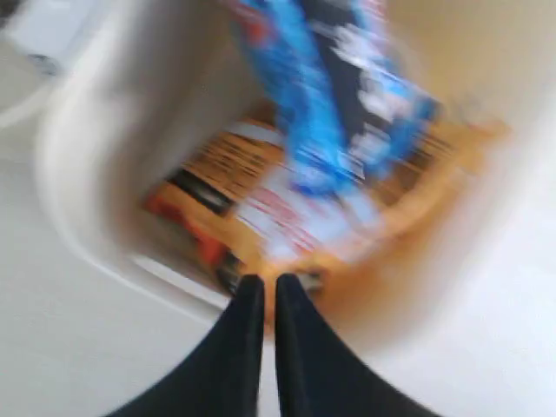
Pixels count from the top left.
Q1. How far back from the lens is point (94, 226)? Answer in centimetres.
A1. 18.8 centimetres.

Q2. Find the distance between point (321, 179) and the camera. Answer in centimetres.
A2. 17.2 centimetres.

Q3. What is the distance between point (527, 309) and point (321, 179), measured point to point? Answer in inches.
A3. 10.1 inches.

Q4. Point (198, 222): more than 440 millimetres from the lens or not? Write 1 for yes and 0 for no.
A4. 0

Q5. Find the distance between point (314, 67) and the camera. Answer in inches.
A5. 6.1 inches.

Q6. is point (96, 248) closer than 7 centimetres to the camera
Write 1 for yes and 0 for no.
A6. 0

